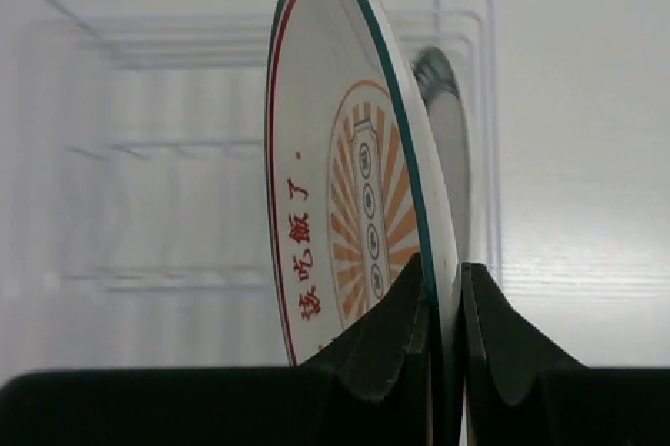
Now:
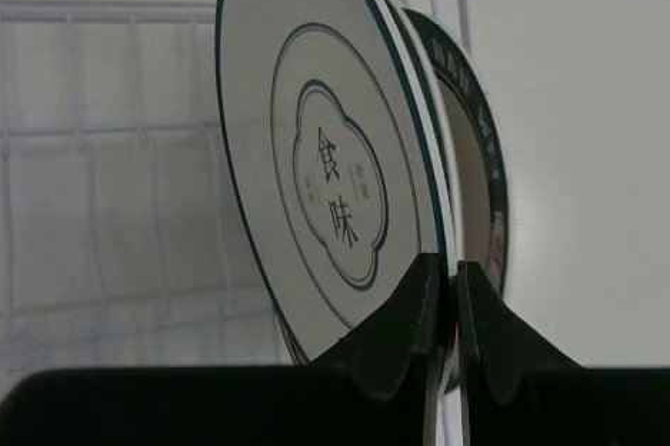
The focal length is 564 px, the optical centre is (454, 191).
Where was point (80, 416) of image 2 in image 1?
on the gripper
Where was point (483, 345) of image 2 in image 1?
on the gripper
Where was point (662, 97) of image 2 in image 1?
out of view
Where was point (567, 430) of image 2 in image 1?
on the gripper
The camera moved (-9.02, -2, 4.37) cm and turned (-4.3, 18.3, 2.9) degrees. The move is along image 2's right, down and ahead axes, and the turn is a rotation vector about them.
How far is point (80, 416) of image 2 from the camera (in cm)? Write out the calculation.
In image 1: it moves with the camera, so can't triangulate
Estimated depth ≈ 3.2 cm
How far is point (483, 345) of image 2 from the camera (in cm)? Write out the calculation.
In image 1: it moves with the camera, so can't triangulate
Estimated depth ≈ 8.8 cm
